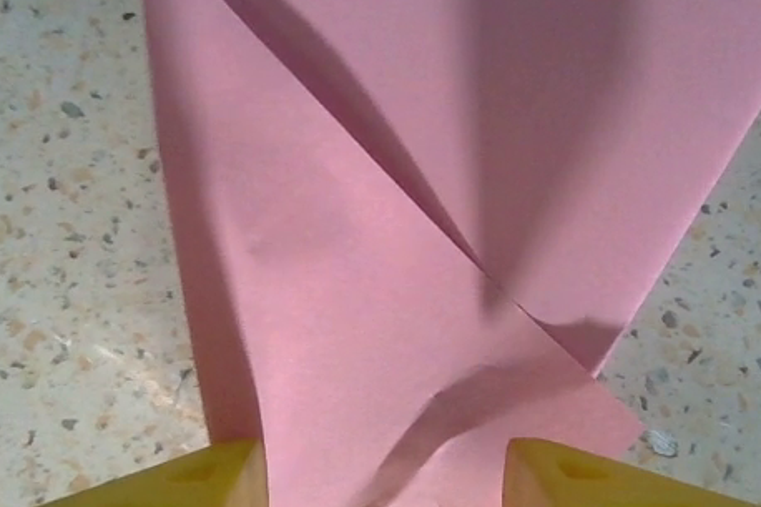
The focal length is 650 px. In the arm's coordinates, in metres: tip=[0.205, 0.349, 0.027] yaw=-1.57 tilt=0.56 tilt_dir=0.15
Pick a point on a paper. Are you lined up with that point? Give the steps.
Paper: pixel (389, 158)
Where the gripper would land: (393, 445)
Offset right in the image ≈ 0.000 m
Offset up in the image ≈ 0.048 m
Image right, in the arm's axes = (cos(yaw), sin(yaw)) = (cos(-1.57), sin(-1.57)) = (0.001, -1.000)
Image up, in the arm's axes = (-sin(yaw), cos(yaw)) = (1.000, 0.001)
Move = offset right * image right + offset up * image up = 0.000 * (0.001, -1.000) + 0.048 * (1.000, 0.001) = (0.048, 0.000) m
Target = tip + move = (0.205, 0.349) + (0.048, 0.000) = (0.253, 0.349) m
Distance to move = sqrt(0.048^2 + 0.000^2) = 0.048 m
Lined up (within 0.02 m)? 0.048 >= 0.02, so no
